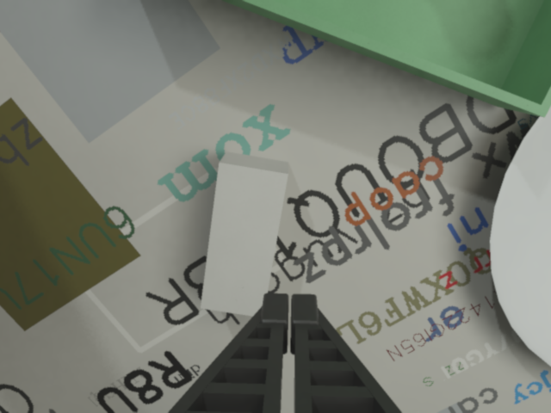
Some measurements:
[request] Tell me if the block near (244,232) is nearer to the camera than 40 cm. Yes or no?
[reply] yes
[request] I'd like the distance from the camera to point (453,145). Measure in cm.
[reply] 24.6 cm
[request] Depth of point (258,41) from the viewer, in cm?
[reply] 23.3 cm
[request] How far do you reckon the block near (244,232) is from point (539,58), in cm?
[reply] 16.1 cm
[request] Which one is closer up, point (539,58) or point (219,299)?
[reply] point (539,58)
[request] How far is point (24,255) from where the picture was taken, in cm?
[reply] 27.3 cm
